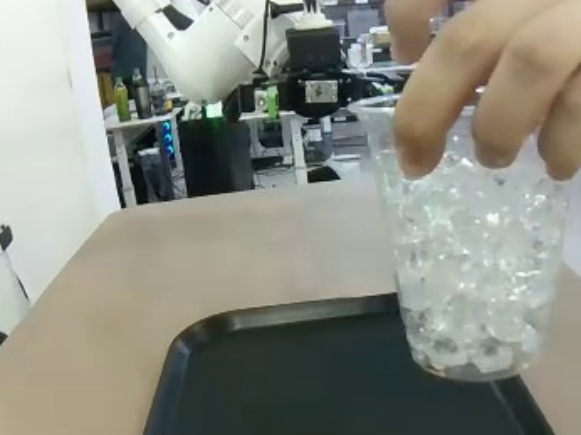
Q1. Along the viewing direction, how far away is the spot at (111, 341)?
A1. 53.9 centimetres

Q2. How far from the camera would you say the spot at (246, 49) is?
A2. 63.4 centimetres

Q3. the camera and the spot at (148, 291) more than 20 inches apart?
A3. Yep

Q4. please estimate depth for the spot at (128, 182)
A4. 303.2 centimetres

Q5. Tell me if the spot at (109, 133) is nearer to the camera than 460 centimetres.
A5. Yep

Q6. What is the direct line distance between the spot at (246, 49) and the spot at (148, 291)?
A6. 28.1 centimetres

